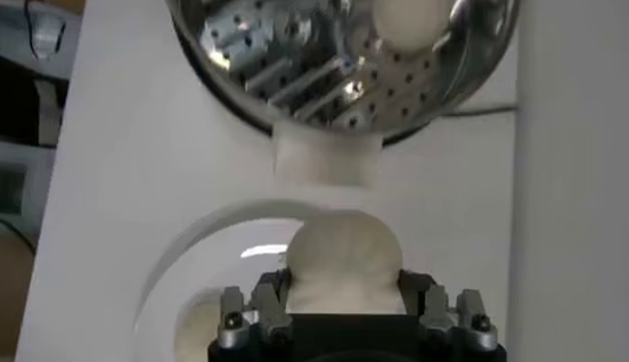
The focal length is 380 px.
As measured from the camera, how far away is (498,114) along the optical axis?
0.542 meters

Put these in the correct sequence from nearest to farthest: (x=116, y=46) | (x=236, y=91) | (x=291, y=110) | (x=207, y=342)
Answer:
(x=236, y=91) < (x=291, y=110) < (x=207, y=342) < (x=116, y=46)

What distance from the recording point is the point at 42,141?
917mm

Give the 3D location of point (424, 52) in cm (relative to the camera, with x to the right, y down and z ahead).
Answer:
(10.6, -12.3, 36.3)

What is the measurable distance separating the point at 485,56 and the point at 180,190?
358mm

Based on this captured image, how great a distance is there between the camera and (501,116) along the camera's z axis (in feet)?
1.780

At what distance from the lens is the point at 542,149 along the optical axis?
515 mm

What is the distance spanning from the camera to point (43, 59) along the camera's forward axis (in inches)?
39.57

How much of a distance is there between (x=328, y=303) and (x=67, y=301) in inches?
14.01

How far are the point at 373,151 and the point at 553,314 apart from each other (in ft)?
1.156

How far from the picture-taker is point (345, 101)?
35.0 cm

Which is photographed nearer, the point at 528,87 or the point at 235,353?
the point at 235,353

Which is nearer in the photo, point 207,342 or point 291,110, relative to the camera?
point 291,110

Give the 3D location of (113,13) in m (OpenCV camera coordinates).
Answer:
(-0.248, -0.208, 0.480)

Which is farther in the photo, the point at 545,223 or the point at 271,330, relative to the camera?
the point at 545,223

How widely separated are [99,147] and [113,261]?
13.5cm

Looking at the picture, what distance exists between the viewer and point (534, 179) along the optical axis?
0.515 m

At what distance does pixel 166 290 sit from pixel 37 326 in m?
0.145

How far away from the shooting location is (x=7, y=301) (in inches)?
41.55

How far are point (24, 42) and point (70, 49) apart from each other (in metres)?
0.129

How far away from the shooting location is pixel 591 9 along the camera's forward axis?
461mm

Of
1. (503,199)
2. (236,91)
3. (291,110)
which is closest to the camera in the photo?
(236,91)

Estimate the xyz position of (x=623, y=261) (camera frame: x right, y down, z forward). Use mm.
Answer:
(324, 84, 378)
